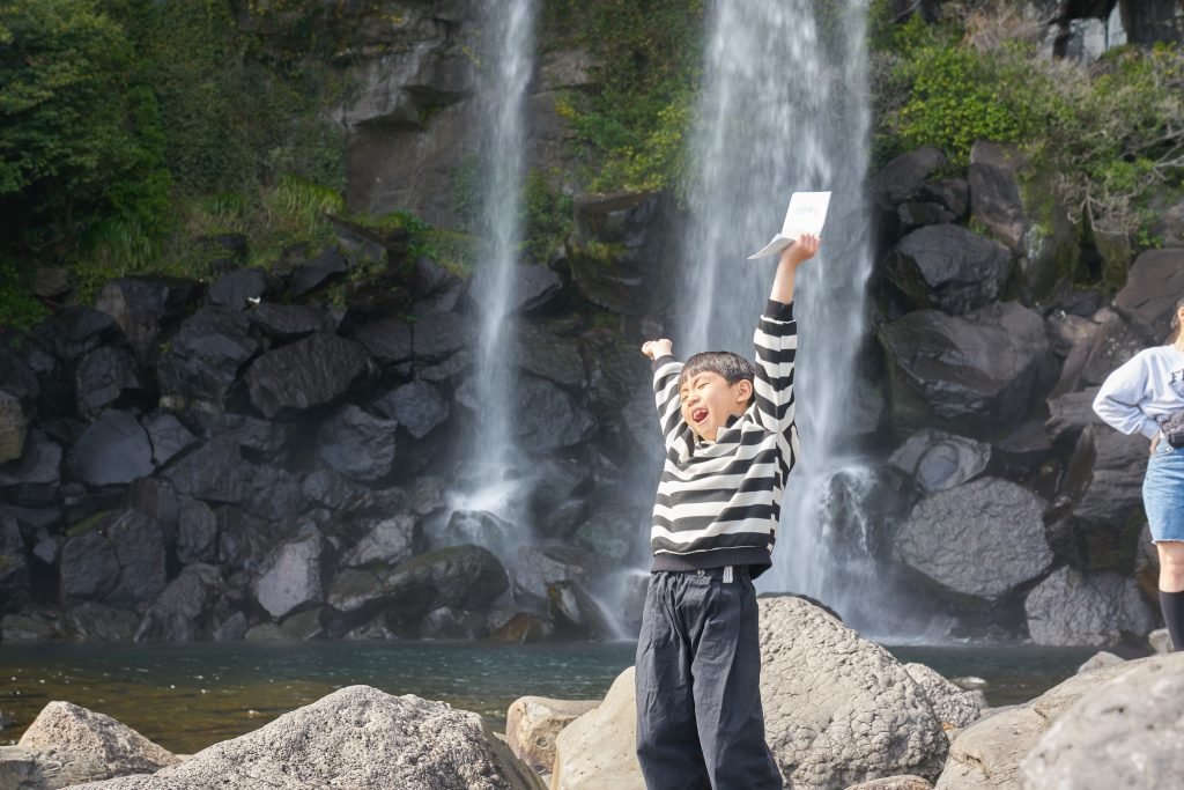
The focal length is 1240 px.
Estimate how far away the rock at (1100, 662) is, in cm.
894.9
